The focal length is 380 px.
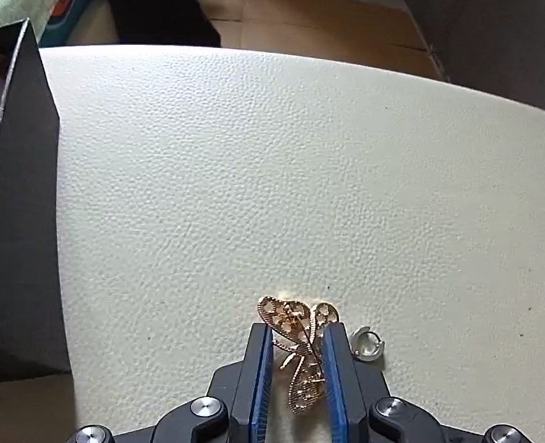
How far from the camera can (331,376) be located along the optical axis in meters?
0.09

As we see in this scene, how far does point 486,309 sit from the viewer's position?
0.461 ft

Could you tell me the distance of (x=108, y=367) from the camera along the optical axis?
11.0 cm

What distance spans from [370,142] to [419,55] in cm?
96.4

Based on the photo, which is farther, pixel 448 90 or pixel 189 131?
pixel 448 90

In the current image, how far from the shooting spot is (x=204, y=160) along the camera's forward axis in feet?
0.50

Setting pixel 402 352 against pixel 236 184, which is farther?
pixel 236 184

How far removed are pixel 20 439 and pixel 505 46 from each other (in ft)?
3.09

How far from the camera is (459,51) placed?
82.8cm

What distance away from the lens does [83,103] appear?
0.16m

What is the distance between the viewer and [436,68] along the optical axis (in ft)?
3.05

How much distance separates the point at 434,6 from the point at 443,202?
3.515ft

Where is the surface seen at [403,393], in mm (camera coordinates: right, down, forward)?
(47, 62, 121)

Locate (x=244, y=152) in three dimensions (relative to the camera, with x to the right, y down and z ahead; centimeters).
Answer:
(-1.2, -2.9, 15.7)

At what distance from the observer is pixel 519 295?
0.15 m

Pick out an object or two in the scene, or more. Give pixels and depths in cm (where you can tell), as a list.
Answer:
- gold butterfly brooch (299,350): 11.9 cm
- cream worktop (353,190): 15.7 cm
- small silver ring (368,343)

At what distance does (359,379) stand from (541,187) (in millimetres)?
173

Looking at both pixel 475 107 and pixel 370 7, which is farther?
pixel 370 7
